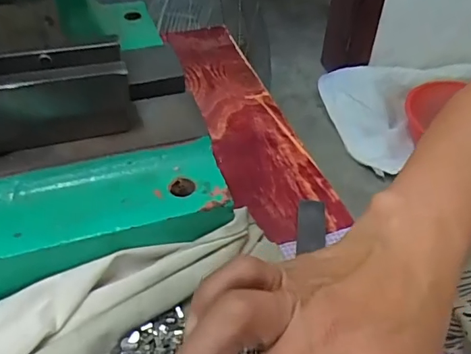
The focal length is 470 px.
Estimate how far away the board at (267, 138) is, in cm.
40.3
